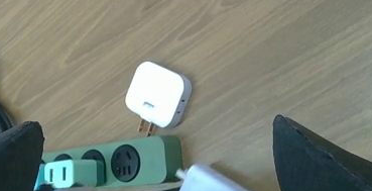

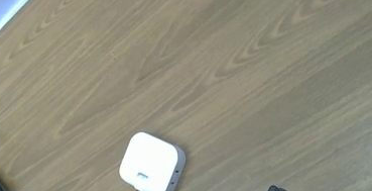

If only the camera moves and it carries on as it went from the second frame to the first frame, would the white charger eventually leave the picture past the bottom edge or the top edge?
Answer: The top edge.
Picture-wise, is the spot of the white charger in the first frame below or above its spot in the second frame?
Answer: Above.
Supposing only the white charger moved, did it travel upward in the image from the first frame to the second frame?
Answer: No.
